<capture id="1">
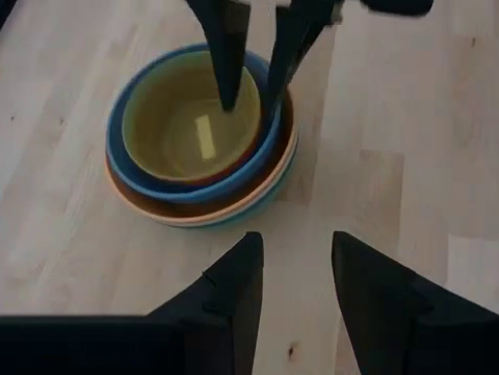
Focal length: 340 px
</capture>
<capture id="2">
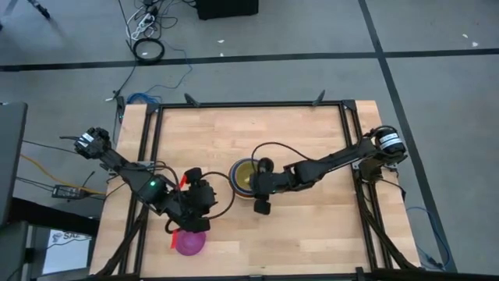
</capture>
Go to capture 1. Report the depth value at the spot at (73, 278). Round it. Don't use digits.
Thirty-five centimetres
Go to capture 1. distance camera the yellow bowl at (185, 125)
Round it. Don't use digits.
Thirty-three centimetres
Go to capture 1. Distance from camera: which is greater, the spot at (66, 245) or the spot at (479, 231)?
The spot at (66, 245)
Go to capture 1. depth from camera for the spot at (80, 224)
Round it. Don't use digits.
Thirty-seven centimetres
